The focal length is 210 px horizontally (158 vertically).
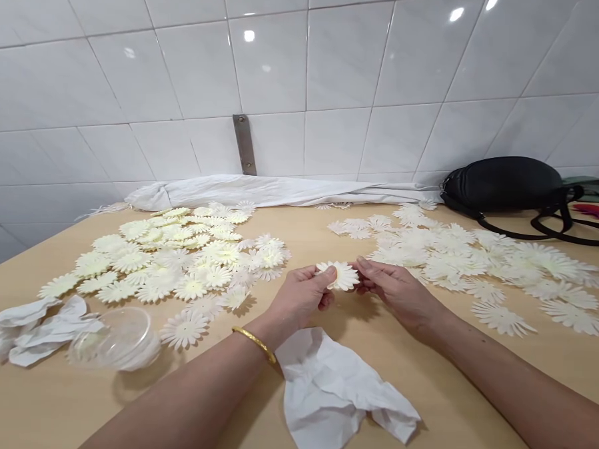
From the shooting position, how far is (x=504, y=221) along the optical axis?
544mm

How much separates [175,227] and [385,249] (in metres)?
0.45

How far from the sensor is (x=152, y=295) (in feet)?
0.97

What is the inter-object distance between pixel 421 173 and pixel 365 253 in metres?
0.39

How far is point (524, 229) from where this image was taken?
51.6cm

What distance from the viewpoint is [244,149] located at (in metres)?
0.53

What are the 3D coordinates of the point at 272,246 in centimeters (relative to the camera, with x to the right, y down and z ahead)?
(-5.5, 5.8, 40.8)

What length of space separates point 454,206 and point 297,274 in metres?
0.51

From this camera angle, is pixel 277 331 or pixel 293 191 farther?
pixel 293 191

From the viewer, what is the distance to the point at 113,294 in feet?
0.94

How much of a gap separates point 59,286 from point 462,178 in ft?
2.86

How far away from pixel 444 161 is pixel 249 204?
1.783ft

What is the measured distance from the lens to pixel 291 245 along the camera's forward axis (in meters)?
0.43

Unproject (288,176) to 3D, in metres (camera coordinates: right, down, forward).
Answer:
(-0.034, -0.182, 0.594)

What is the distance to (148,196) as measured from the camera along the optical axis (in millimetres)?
530

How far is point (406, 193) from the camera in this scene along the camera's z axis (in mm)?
614

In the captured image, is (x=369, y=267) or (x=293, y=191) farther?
(x=293, y=191)

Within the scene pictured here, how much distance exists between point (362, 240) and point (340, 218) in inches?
4.40

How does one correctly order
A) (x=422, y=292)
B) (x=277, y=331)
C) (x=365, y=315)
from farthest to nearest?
(x=365, y=315), (x=422, y=292), (x=277, y=331)

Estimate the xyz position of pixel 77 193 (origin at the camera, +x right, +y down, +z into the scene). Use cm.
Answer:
(-76.4, -14.0, 62.1)

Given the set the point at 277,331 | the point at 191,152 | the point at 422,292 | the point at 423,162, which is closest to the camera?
the point at 277,331

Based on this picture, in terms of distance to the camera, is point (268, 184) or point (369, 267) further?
point (268, 184)

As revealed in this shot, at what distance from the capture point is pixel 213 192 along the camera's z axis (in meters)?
0.55
